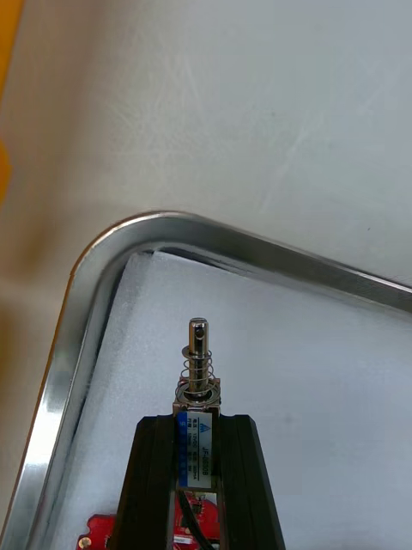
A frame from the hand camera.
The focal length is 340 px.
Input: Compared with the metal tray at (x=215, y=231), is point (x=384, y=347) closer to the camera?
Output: No
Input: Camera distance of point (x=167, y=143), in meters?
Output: 0.150 meters from the camera.
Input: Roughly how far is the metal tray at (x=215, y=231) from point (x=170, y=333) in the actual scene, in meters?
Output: ~0.059 meters
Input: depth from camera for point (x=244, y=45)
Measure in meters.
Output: 0.145 meters or so.
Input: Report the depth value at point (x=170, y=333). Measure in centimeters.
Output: The depth is 16.2 centimeters.
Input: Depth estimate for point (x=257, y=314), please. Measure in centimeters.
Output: That's 16.6 centimeters.
